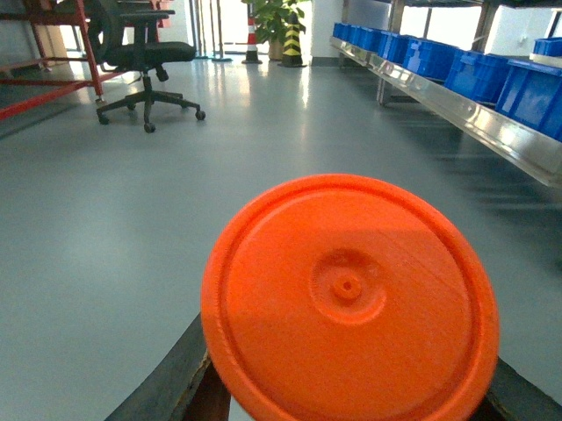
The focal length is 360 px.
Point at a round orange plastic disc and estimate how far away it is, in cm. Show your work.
Position in the image: (348, 304)
Edge pixels: (202, 297), (493, 297)
Apparent span = 493 − 202 = 291 px
Real span ≈ 5.2 cm
Distance = focal length × real span ÷ apparent span = 360 × 5.2 ÷ 291 = 6.4 cm
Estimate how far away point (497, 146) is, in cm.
107.5
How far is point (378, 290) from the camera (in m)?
0.06
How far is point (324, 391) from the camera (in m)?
0.06
